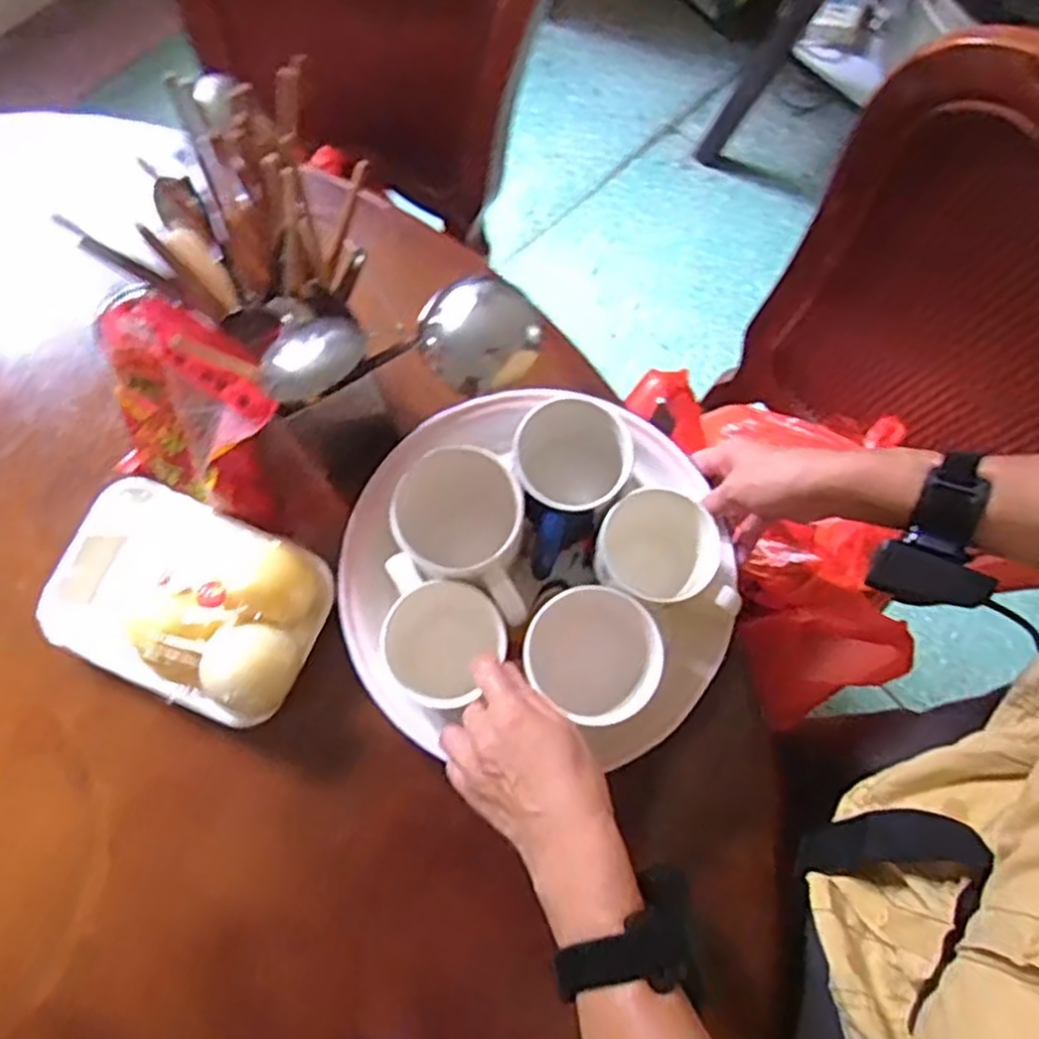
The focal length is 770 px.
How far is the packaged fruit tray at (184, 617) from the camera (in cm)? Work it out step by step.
Opposite edges: (68, 545), (307, 659)
True size ≈ 19.2 cm
Apparent size = √((307 − 68)² + (659 − 545)²) = 265 px
Distance = focal length × true size ÷ apparent size = 770 × 19.2 ÷ 265 = 55.8 cm
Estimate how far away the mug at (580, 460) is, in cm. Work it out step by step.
Opposite edges: (512, 452), (634, 452)
True size ≈ 9.0 cm
Apparent size = 634 − 512 = 122 px
Distance = focal length × true size ÷ apparent size = 770 × 9.0 ÷ 122 = 56.8 cm
